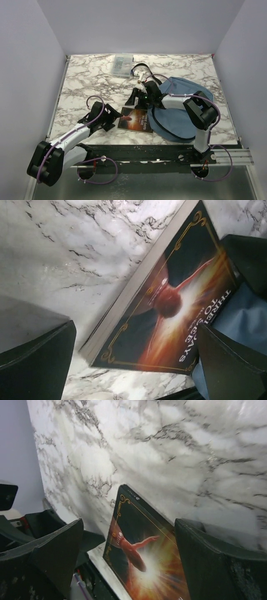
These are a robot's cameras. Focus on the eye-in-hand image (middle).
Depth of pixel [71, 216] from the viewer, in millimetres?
From the viewpoint of this photo, pixel [71, 216] is 114 mm away.
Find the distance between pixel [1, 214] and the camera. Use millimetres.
From the viewpoint of this photo, pixel [1, 214] is 96 mm away.
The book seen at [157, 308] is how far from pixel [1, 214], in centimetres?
The segment joining pixel [1, 214] and the book seen at [157, 308] has a length of 13.1 cm.
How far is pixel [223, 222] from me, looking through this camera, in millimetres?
Pixel [223, 222] is at a depth of 208 mm.
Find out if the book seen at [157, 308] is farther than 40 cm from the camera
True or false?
false
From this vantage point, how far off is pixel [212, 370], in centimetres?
Along the camera's viewing axis, pixel [212, 370] is 11.3 cm out.
